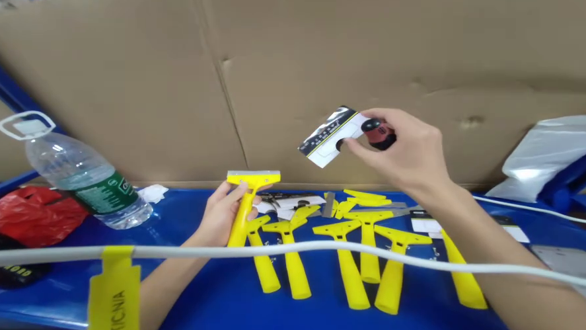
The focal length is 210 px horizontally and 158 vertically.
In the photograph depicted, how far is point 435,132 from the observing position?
0.802 feet

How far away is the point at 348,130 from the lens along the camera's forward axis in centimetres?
30.9

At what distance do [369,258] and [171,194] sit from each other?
566 millimetres

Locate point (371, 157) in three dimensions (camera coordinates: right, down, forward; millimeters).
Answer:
(98, -12, 272)

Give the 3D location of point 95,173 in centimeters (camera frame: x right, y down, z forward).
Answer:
(-37.5, 2.1, 36.7)

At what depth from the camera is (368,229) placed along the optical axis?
0.424 meters

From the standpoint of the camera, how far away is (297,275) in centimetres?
33.0

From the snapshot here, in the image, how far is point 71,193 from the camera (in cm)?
36.3

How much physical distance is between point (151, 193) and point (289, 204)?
0.404 metres

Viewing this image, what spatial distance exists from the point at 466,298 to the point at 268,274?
0.284 meters

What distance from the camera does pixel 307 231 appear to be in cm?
42.8

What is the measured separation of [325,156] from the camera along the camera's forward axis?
1.058 ft

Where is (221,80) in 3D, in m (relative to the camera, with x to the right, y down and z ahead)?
(-0.131, -0.202, 0.379)

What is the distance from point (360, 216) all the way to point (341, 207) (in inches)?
2.01

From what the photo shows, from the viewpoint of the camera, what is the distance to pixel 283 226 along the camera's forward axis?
0.434 m

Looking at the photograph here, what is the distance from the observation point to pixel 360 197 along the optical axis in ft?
1.733
